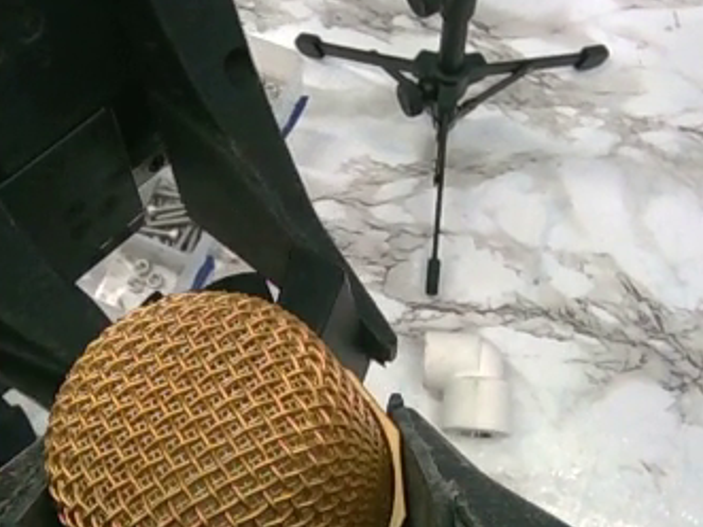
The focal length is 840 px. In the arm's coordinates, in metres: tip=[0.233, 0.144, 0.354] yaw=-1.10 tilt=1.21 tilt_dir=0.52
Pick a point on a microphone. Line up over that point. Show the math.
Microphone: at (224, 470)
Where the gripper would land: (245, 425)
Error right in the picture ≈ 0.003 m
Error up in the picture ≈ -0.013 m
Picture right, in the arm's axes = (cos(yaw), sin(yaw)) = (cos(-1.10), sin(-1.10)) = (0.454, -0.891)
Picture up, in the arm's axes = (-sin(yaw), cos(yaw)) = (0.891, 0.454)
Move = error right × picture right + error up × picture up = 0.003 × (0.454, -0.891) + (-0.013) × (0.891, 0.454) = (-0.010, -0.009) m
New position = tip + move = (0.233, 0.144) + (-0.010, -0.009) = (0.223, 0.135) m
Length of the move = √((-0.010)² + (-0.009)²) = 0.013 m
Lined up before moving (within 0.02 m)? 0.013 < 0.02, so yes
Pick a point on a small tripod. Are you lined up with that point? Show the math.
Small tripod: at (451, 69)
Where the gripper would land: (245, 425)
Error right in the picture ≈ 0.072 m
Error up in the picture ≈ 0.251 m
Picture right, in the arm's axes = (cos(yaw), sin(yaw)) = (cos(-1.10), sin(-1.10)) = (0.454, -0.891)
Picture up, in the arm's axes = (-sin(yaw), cos(yaw)) = (0.891, 0.454)
Move = error right × picture right + error up × picture up = 0.072 × (0.454, -0.891) + 0.251 × (0.891, 0.454) = (0.256, 0.050) m
New position = tip + move = (0.233, 0.144) + (0.256, 0.050) = (0.489, 0.194) m
Length of the move = √(0.256² + 0.050²) = 0.261 m
Lined up (within 0.02 m)? 0.261 ≥ 0.02, so no
